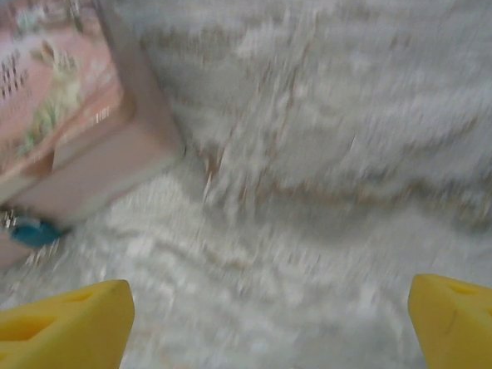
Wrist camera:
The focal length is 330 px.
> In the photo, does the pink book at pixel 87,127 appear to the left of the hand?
yes
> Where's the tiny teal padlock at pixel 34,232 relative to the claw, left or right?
left
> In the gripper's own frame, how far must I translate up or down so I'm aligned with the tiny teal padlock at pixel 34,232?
down 2.9 in
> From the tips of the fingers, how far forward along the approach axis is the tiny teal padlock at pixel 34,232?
5.1 in
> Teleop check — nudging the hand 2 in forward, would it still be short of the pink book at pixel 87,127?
yes
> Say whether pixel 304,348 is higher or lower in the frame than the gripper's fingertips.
lower
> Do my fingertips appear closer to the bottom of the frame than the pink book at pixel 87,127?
yes
